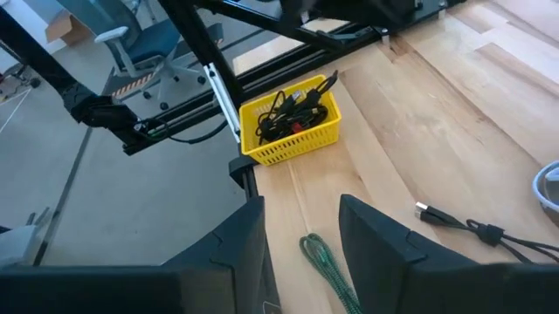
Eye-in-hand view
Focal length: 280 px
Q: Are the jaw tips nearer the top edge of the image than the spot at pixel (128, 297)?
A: yes
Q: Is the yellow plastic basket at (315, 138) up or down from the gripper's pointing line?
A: down
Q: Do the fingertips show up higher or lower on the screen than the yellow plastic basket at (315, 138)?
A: lower
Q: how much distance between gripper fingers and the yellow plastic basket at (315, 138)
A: 31.8 cm
